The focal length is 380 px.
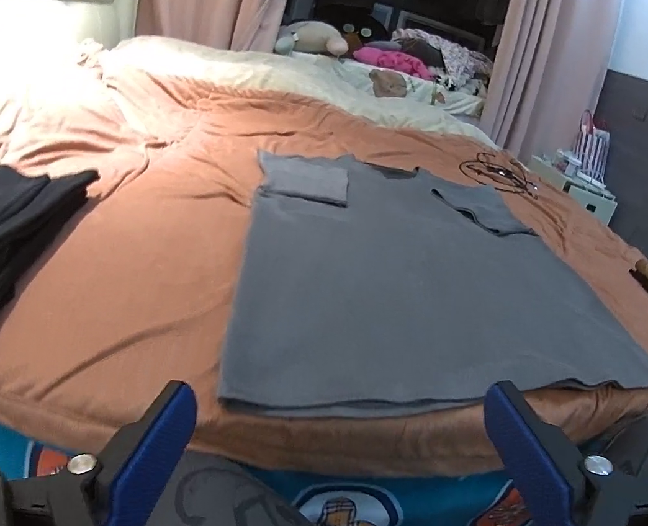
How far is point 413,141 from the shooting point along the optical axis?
112.3 centimetres

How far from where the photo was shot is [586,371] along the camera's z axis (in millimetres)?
329

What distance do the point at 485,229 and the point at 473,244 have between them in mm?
99

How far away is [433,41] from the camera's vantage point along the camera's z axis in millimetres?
1761

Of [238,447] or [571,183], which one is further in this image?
[571,183]

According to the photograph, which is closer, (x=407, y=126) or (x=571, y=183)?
(x=407, y=126)

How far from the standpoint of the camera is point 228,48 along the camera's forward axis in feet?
5.078

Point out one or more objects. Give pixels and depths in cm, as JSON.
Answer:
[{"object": "bed", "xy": [135, 242], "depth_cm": 41.3}, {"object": "grey T-shirt", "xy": [384, 293], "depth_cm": 40.4}]

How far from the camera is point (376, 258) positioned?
471 millimetres

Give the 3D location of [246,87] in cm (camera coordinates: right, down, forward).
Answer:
(-24.1, -54.3, 107.6)

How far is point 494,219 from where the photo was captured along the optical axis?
2.289ft

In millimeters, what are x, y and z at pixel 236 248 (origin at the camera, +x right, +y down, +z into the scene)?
(-104, -18, 447)

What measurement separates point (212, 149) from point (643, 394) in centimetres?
86.9

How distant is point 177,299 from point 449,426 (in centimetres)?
26.9

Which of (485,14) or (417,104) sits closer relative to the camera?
(417,104)

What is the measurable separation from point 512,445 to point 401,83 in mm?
1943

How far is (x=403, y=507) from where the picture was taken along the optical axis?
36.8 cm

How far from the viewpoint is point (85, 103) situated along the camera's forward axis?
2.219 ft
